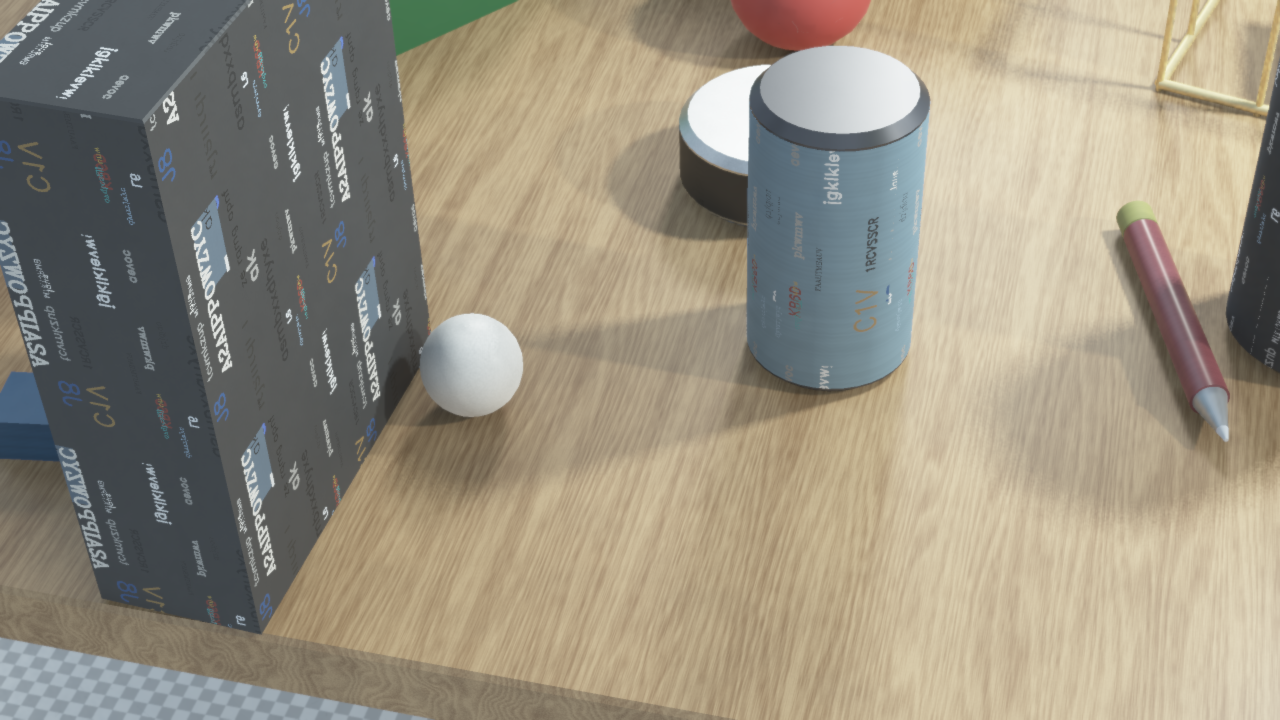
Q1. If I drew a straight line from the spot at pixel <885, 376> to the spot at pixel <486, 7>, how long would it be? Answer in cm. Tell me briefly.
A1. 33.6 cm or so.

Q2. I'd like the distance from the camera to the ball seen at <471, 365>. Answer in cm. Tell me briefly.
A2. Its depth is about 74.4 cm.

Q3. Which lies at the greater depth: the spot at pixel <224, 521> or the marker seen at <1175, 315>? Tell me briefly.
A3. I'd go with the marker seen at <1175, 315>.

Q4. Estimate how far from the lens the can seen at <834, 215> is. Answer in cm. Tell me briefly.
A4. About 71.6 cm from the camera.

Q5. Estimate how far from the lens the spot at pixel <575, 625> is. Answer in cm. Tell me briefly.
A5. Roughly 68.8 cm.

